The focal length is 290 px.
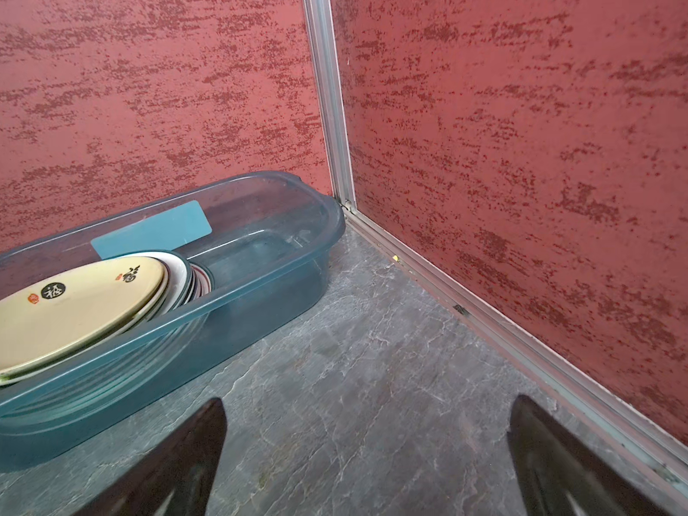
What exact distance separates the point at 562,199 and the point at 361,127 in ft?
1.06

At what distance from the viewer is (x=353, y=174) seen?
0.55 m

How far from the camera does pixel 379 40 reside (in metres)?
0.35

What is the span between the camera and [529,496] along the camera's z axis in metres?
0.08

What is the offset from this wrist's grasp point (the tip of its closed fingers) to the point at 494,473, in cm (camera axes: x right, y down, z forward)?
(8.9, 7.7, 8.1)

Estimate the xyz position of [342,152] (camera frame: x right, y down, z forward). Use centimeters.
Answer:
(0.0, -18.3, 53.3)

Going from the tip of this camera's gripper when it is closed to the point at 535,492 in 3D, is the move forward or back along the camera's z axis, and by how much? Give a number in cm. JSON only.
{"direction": "back", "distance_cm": 2.0}

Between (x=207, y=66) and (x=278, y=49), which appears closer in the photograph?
(x=207, y=66)

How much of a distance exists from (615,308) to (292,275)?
0.27 m

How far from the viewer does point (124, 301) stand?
0.931 ft

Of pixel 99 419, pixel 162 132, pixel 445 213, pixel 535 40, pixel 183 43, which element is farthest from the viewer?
pixel 162 132

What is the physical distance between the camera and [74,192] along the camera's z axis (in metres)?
0.41

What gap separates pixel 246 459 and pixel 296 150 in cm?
44.3

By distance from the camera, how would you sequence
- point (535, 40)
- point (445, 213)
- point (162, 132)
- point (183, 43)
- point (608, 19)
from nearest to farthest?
point (608, 19), point (535, 40), point (445, 213), point (183, 43), point (162, 132)

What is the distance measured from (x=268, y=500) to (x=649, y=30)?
1.150 feet

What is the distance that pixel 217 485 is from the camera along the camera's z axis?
20.3 cm

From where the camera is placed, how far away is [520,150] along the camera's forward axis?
0.800 ft

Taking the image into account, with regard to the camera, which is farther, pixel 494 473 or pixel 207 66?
pixel 207 66

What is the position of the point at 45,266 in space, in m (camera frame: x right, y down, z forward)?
(-0.335, 0.008, 0.348)

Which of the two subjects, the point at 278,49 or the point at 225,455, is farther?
the point at 278,49

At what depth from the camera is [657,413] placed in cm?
21.0

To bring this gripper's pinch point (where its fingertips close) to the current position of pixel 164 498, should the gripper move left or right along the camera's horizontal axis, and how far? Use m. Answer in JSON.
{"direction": "left", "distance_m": 0.050}

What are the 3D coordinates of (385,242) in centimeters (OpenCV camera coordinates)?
(7.0, -2.5, 48.2)

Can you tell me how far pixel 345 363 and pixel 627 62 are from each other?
282 millimetres

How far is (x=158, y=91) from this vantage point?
40.0 centimetres

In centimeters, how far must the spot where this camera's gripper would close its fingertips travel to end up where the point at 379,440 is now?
13.2

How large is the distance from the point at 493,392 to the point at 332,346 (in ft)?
0.46
